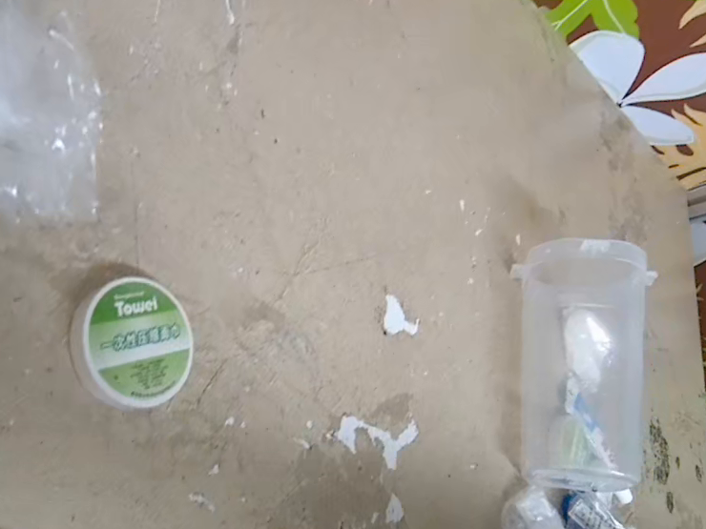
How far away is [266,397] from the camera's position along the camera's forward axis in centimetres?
27.9

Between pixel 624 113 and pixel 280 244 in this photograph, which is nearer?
pixel 280 244

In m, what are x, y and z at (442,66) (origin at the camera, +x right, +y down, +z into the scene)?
(0.058, -0.122, 0.457)

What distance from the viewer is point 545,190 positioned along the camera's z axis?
540 millimetres

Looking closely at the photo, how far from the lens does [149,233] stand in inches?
10.08

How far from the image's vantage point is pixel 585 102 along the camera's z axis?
64.9 cm

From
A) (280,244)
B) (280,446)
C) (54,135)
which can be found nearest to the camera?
(54,135)

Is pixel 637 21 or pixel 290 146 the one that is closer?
pixel 290 146

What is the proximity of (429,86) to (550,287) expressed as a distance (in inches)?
5.82

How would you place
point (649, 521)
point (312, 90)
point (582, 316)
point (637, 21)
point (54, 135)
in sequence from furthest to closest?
point (637, 21) → point (649, 521) → point (582, 316) → point (312, 90) → point (54, 135)

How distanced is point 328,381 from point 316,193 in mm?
91

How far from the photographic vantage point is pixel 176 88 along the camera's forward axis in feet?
0.930

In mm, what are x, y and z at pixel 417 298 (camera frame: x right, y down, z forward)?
(36, 21, 378)

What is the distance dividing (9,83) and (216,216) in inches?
3.91

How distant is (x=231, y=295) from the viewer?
0.278 m

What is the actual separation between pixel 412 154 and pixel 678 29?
401 mm

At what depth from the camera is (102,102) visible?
0.254 m

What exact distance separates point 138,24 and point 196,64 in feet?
0.094

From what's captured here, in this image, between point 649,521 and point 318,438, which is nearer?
point 318,438

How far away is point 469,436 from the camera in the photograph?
15.29 inches

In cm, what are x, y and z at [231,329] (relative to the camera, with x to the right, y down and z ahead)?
(-5.4, 2.7, 27.4)

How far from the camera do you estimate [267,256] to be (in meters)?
0.300

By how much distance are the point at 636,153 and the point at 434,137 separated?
0.397 meters
